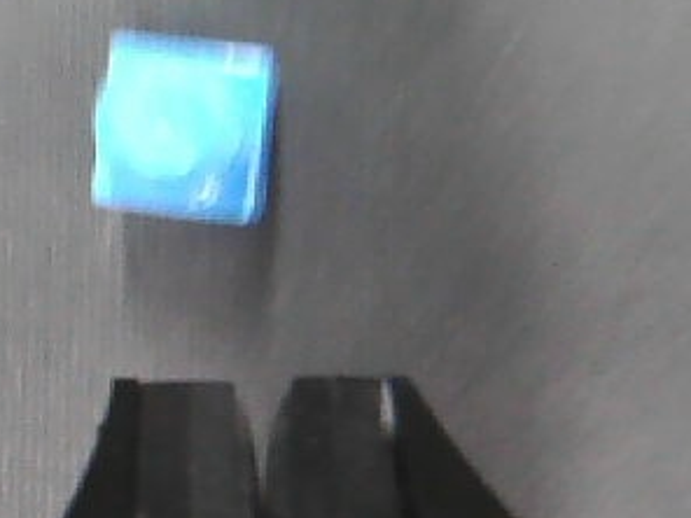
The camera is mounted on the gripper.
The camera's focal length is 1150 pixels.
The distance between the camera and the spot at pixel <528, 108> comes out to ten inches.
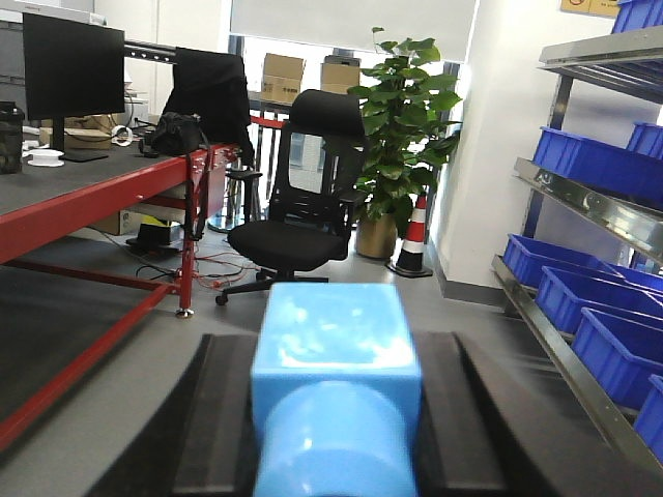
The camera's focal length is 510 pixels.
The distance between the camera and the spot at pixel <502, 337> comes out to ninety-nine inches.
